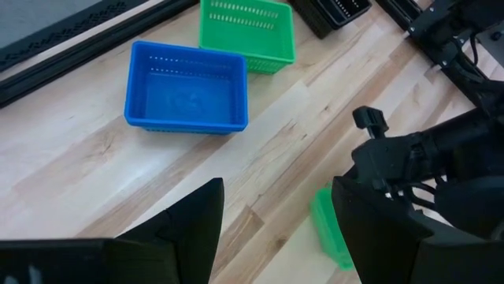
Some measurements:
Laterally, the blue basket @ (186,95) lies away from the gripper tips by 12 cm to the left.
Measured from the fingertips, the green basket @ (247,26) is 43 cm away.
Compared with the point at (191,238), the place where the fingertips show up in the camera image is higher.
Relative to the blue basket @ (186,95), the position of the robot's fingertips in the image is lower.
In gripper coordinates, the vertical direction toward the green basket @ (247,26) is up.
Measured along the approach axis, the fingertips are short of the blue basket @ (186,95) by 30 cm.
